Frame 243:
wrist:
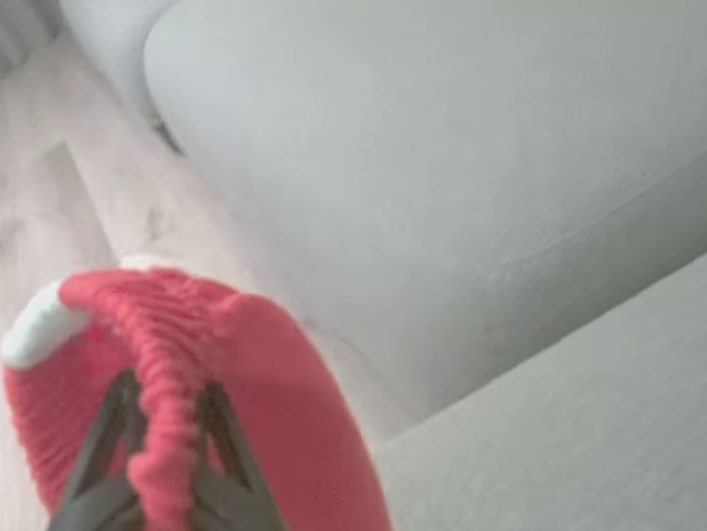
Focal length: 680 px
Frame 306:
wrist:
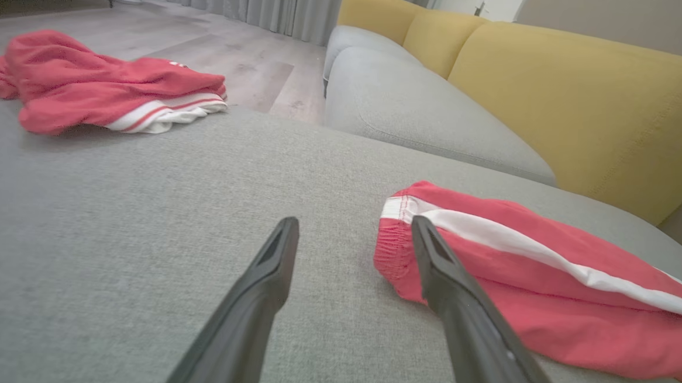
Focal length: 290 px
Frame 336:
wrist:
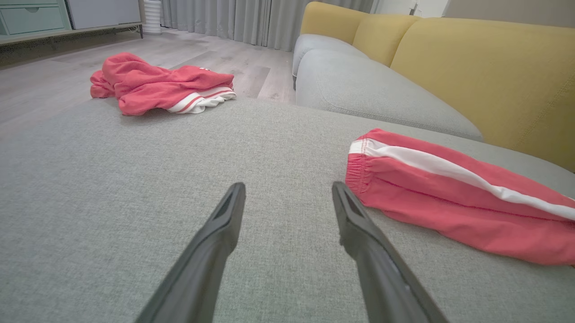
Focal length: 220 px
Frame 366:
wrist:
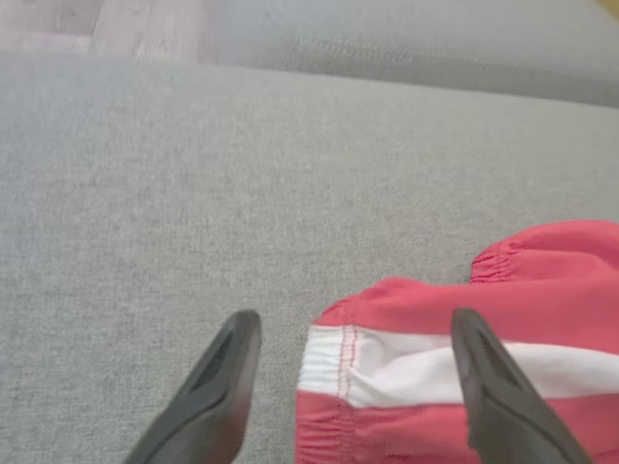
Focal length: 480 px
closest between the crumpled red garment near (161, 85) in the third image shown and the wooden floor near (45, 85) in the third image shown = crumpled red garment
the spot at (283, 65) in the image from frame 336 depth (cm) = 242.9
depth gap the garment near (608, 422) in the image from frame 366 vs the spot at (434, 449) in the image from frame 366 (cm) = 2.7
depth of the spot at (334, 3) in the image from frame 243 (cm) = 98.4
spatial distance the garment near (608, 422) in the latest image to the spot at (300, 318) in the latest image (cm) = 11.7
